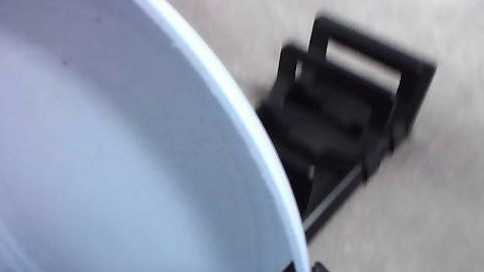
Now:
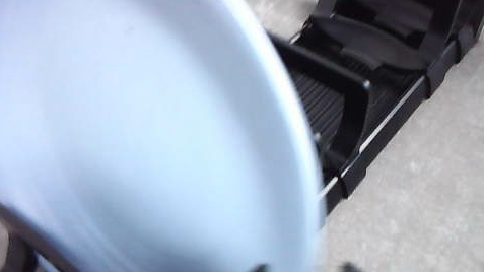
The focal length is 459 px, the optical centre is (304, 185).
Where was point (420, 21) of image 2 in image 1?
[360, 116]
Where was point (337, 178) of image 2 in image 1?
hidden
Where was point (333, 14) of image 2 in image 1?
[284, 103]
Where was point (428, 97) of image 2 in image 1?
[364, 185]
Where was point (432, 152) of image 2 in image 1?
[366, 236]
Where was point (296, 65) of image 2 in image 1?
hidden
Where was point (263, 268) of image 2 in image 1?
on the gripper
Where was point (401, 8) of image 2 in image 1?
[343, 104]
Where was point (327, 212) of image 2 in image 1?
out of view
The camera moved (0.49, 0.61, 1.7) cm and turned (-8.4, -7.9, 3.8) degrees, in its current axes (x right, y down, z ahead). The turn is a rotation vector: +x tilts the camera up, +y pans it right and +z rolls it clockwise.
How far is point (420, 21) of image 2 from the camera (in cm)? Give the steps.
In image 1: (360, 116)
Lens distortion: small
Without the rotation = (360, 116) rotated by (8.4, 7.9, -3.8) degrees = (422, 36)
Parallax in y = 36 - 21 = 15 px
Pixels from centre = 36 - 185 = -149 px
Depth = (focal length * move down - pixels from centre * move ahead) / parallax = (459 * 0.61 - (-149) * 1.7) / 15 = (279.99 - (-253.3)) / 15 = 533.29 / 15 = 35.6 cm
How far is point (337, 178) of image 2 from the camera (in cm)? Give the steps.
In image 1: hidden, so can't triangulate
Depth ~ 28.6 cm
